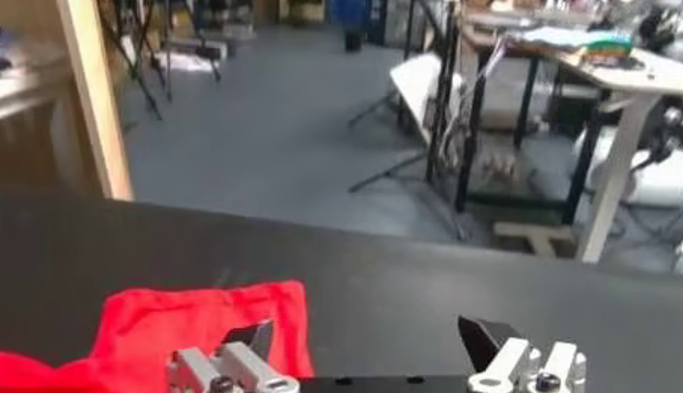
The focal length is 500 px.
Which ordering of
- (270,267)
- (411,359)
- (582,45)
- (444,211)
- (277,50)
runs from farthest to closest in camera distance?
1. (277,50)
2. (444,211)
3. (582,45)
4. (270,267)
5. (411,359)

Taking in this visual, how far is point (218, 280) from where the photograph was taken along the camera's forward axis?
1.316ft

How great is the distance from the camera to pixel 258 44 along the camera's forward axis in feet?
18.778

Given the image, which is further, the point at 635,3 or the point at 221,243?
the point at 635,3

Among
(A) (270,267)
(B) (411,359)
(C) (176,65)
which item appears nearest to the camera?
(B) (411,359)

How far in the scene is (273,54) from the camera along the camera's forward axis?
5249 mm

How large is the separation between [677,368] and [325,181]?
2.211 metres

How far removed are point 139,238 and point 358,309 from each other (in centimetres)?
21.6

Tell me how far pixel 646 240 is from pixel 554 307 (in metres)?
2.024

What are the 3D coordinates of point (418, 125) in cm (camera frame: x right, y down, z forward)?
(45.8, -41.5, 295.4)

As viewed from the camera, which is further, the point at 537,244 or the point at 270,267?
the point at 537,244

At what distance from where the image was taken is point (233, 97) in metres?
3.811

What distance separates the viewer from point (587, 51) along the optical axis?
56.16 inches

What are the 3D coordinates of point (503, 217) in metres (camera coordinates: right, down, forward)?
(0.722, 0.096, 2.211)

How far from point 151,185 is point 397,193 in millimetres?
1192

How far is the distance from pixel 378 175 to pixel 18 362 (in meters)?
2.120

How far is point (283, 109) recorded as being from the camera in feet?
11.796

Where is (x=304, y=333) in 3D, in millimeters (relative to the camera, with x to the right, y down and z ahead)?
(-25, 94, 338)

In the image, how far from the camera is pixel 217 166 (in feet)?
8.637

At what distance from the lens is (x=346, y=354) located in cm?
33.5

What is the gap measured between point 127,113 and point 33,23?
214.2 cm

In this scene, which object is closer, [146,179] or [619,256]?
[619,256]

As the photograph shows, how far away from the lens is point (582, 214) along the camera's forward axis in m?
2.257
